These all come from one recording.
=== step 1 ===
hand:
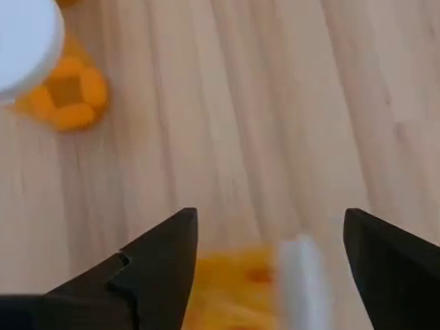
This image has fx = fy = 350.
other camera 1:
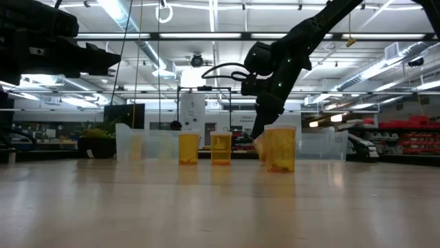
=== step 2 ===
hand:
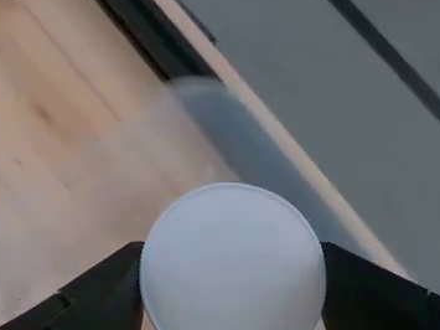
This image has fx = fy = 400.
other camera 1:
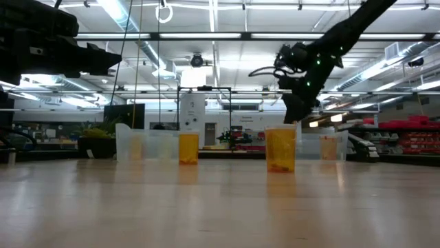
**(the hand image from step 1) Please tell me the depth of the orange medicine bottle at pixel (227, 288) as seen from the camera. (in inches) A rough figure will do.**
6

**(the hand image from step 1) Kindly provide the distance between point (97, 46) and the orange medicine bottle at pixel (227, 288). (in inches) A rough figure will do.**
5

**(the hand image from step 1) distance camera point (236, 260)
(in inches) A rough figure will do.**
6

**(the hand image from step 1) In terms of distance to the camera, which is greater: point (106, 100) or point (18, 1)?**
point (106, 100)

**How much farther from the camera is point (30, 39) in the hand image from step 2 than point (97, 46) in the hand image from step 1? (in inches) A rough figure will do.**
2

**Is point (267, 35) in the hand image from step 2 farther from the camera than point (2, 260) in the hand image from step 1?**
yes

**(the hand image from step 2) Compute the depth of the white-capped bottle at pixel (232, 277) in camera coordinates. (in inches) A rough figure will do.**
4

